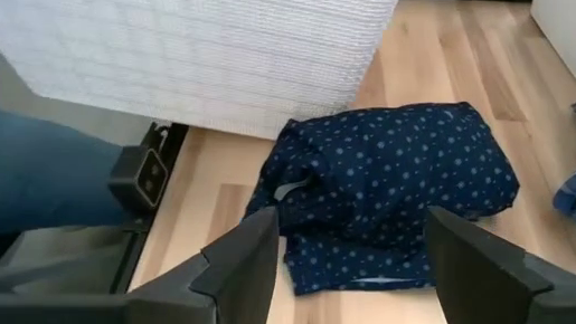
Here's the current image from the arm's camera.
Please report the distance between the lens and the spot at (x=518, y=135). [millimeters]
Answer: Around 403mm
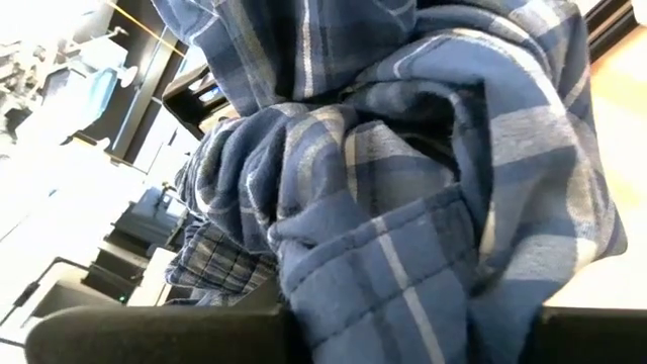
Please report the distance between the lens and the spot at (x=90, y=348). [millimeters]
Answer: Around 36mm
